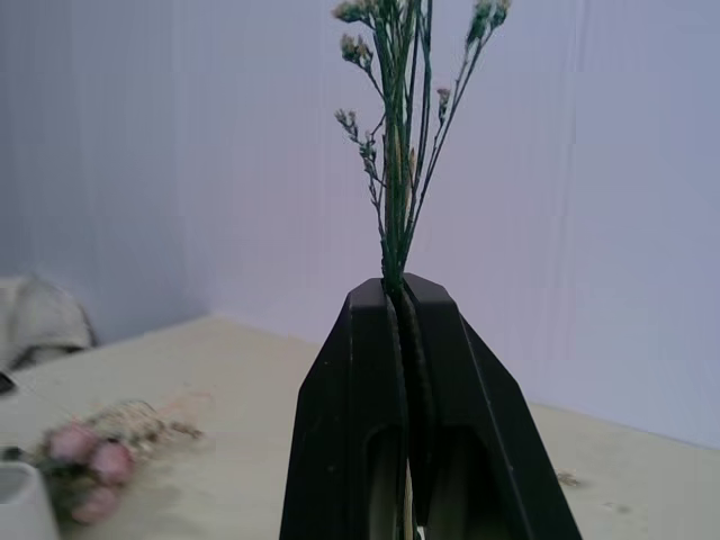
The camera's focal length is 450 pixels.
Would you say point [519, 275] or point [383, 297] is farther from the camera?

Point [519, 275]

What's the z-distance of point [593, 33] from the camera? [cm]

55.4 centimetres

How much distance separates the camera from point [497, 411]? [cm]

6.3 centimetres

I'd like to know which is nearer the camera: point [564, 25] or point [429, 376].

Point [429, 376]

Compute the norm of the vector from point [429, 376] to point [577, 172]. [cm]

62.0 centimetres

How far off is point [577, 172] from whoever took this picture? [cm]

59.4 centimetres

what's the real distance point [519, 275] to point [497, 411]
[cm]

64.1 centimetres

